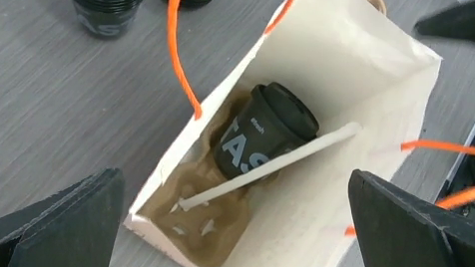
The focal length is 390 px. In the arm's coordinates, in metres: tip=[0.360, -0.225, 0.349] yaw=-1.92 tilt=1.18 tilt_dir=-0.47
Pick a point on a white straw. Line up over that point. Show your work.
White straw: at (263, 171)
Going straight down, the gripper lands at: (157, 221)
Error right in the image ≈ 0.092 m
Error up in the image ≈ 0.045 m
Image right, in the arm's axes = (cos(yaw), sin(yaw)) = (cos(-1.92), sin(-1.92)) = (-0.342, -0.940)
Image up, in the arm's axes = (-sin(yaw), cos(yaw)) = (0.940, -0.342)
Move = error right × image right + error up × image up = 0.092 × (-0.342, -0.940) + 0.045 × (0.940, -0.342) = (0.011, -0.102) m
Target = tip + move = (0.360, -0.225) + (0.011, -0.102) = (0.371, -0.327) m
Length of the move = √(0.011² + (-0.102)²) = 0.103 m
Lined up to begin with (within 0.02 m)? 0.103 ≥ 0.02, so no
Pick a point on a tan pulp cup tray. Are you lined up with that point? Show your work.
Tan pulp cup tray: at (209, 206)
Going straight down, the gripper lands at: (157, 221)
Error right in the image ≈ 0.059 m
Error up in the image ≈ 0.019 m
Image right, in the arm's axes = (cos(yaw), sin(yaw)) = (cos(-1.92), sin(-1.92)) = (-0.342, -0.940)
Image up, in the arm's axes = (-sin(yaw), cos(yaw)) = (0.940, -0.342)
Move = error right × image right + error up × image up = 0.059 × (-0.342, -0.940) + 0.019 × (0.940, -0.342) = (-0.002, -0.062) m
Target = tip + move = (0.360, -0.225) + (-0.002, -0.062) = (0.358, -0.287) m
Length of the move = √((-0.002)² + (-0.062)²) = 0.062 m
Lined up (within 0.02 m)? 0.062 ≥ 0.02, so no
